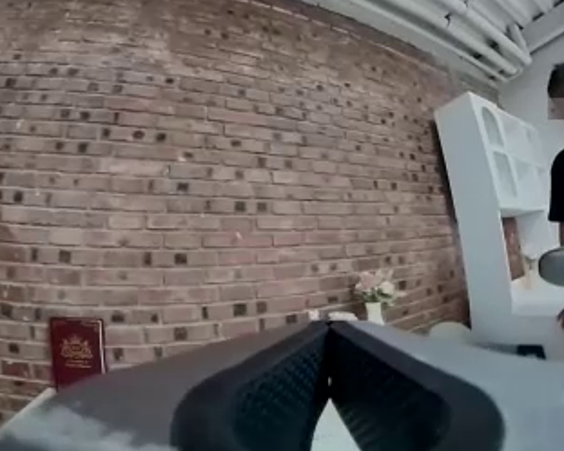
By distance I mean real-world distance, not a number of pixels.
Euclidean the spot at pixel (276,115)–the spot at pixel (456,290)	48.6 inches.
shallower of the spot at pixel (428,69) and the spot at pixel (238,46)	The spot at pixel (238,46).
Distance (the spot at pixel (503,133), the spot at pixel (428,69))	27.4 inches.
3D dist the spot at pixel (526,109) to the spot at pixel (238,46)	90.1 inches.
